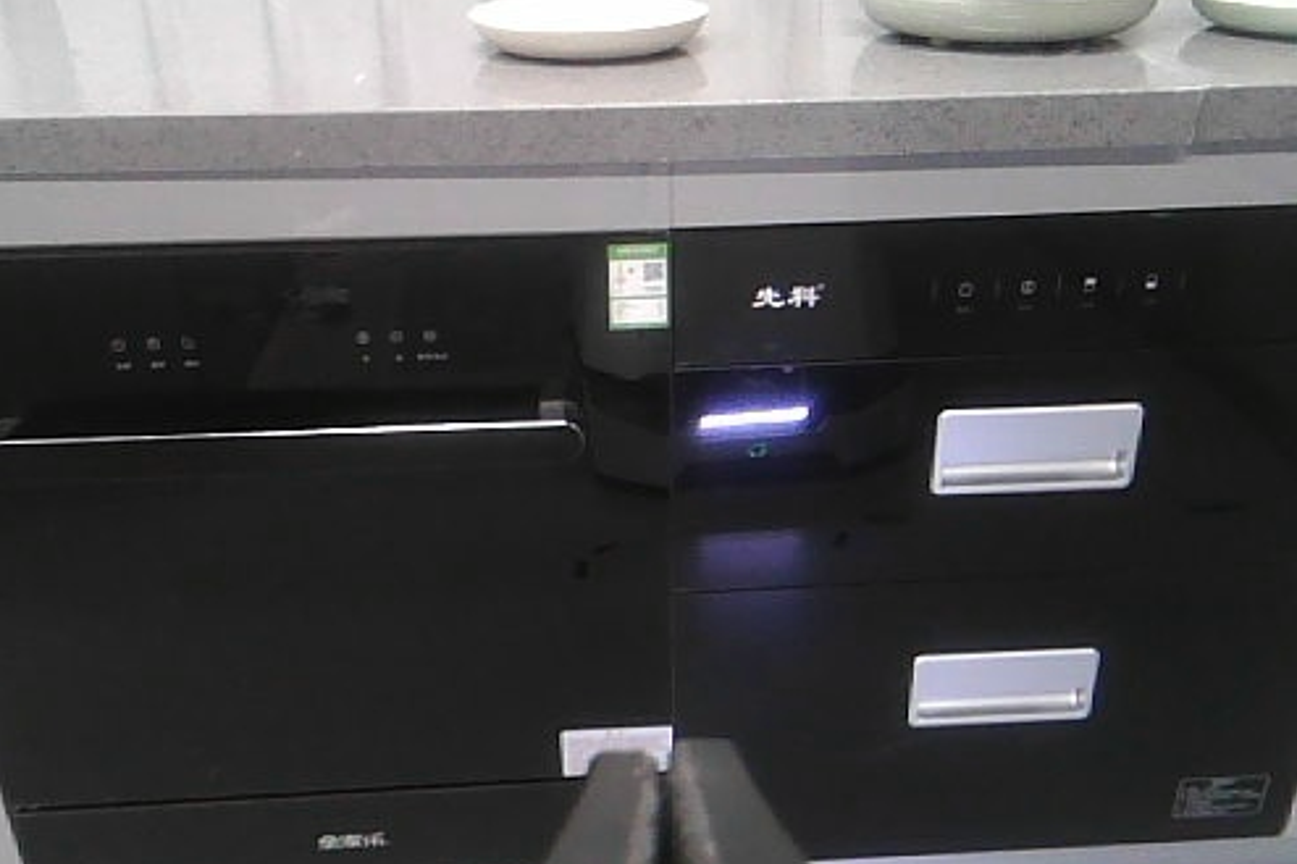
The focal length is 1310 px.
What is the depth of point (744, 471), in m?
1.036
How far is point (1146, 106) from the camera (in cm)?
90.3
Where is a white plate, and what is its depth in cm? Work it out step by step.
Pixel: (557, 35)
Opposite edges: (479, 26), (697, 26)
Span in the image = 697 - 479 = 218 px
True span ~ 16.9 cm
Depth = focal length * true span / span in the image = 1310 * 16.9 / 218 = 101.6 cm
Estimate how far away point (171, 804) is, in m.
1.153
